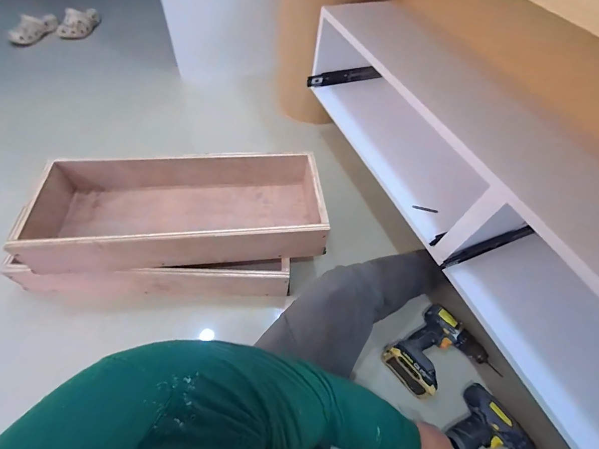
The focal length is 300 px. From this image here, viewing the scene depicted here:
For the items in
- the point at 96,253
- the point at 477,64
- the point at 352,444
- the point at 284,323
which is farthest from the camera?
the point at 477,64

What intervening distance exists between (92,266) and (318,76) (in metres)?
0.856

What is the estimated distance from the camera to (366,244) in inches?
34.40

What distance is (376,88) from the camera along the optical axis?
1.034 meters

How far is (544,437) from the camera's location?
2.234 feet

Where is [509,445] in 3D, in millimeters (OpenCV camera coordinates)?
(440, 464, 645)

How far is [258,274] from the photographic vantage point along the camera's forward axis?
72.0 centimetres

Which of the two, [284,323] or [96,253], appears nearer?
[284,323]

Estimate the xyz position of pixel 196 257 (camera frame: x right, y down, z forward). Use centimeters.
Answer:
(-24.5, 7.7, 69.3)

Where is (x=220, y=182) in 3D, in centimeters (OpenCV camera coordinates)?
(-22.2, -11.8, 81.3)

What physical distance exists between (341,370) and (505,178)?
0.592 metres

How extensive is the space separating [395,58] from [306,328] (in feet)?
2.634

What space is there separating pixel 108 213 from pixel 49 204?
12.4 centimetres

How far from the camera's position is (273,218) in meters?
0.786

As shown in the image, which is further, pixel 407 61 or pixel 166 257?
pixel 407 61

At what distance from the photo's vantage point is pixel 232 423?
0.207m

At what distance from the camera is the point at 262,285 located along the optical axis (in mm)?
812

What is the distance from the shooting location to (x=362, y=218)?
88.8 cm

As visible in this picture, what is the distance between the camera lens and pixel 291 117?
1.195 m

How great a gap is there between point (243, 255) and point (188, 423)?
0.547 metres

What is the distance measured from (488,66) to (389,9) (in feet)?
1.042

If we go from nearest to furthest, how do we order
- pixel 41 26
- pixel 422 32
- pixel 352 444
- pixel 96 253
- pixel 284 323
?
pixel 352 444 < pixel 284 323 < pixel 96 253 < pixel 422 32 < pixel 41 26

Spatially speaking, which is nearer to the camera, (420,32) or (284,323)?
(284,323)
